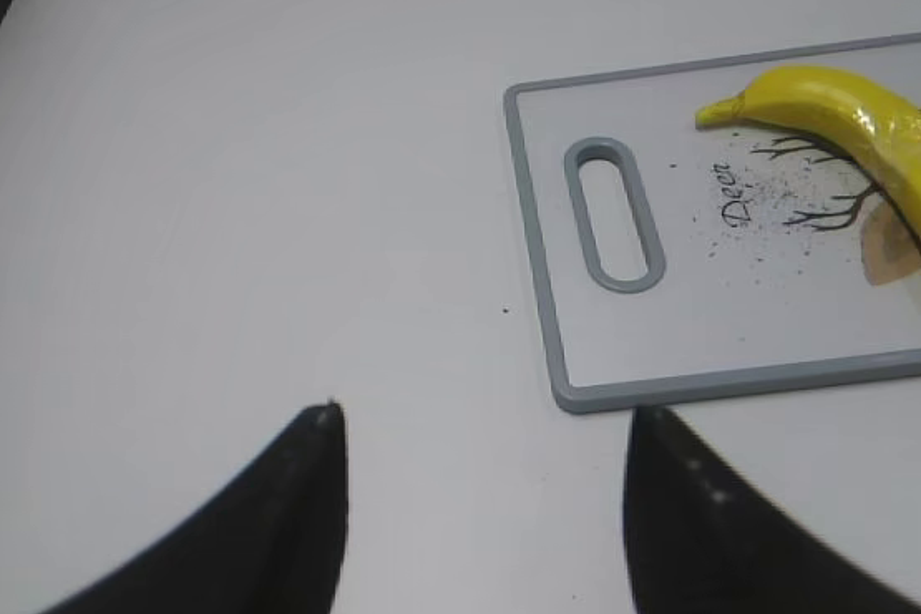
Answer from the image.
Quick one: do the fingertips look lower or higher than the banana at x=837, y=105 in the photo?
The fingertips are lower in the photo.

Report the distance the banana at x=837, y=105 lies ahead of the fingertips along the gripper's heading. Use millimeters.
336 mm forward.

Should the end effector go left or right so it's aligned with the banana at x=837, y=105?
The answer is right.

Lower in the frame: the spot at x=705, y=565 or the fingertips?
In the frame, the spot at x=705, y=565 appears lower than the fingertips.

